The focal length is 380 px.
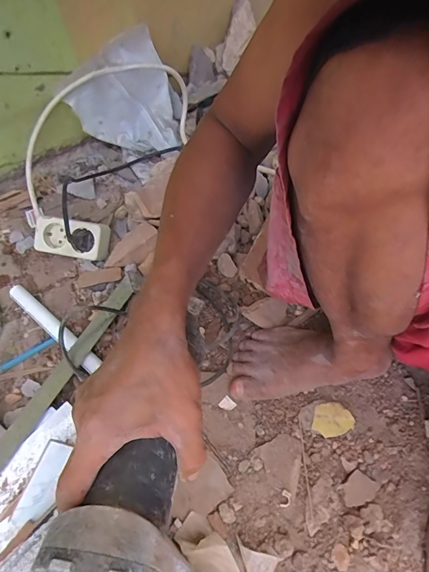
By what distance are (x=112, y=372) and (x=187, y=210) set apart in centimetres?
14.1

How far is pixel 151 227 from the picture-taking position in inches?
23.52

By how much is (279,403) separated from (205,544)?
188mm

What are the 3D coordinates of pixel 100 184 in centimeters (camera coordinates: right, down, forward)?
(-20.8, -18.4, 68.4)

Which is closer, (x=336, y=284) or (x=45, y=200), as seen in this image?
(x=336, y=284)

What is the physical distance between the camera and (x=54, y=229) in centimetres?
57.6

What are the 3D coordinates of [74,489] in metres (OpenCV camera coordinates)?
(-0.083, 0.121, 0.224)

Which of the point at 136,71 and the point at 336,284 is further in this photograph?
the point at 136,71

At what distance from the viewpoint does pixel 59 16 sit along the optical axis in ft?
1.574

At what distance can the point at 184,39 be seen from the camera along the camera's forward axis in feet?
2.101

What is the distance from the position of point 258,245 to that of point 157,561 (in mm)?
453

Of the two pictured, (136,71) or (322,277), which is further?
(136,71)

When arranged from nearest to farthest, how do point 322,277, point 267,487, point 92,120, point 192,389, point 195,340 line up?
1. point 192,389
2. point 322,277
3. point 195,340
4. point 267,487
5. point 92,120

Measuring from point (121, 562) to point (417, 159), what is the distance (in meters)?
0.237

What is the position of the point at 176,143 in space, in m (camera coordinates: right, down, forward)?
(-0.070, -0.261, 0.688)

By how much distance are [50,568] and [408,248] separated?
245mm

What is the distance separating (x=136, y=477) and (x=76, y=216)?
1.699 feet

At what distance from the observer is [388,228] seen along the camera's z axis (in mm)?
204

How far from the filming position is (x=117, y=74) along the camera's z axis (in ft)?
1.919

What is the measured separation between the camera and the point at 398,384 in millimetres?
509

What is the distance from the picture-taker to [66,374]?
46.9cm

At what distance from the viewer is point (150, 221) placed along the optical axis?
0.612 m

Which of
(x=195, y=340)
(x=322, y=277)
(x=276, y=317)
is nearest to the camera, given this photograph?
(x=322, y=277)
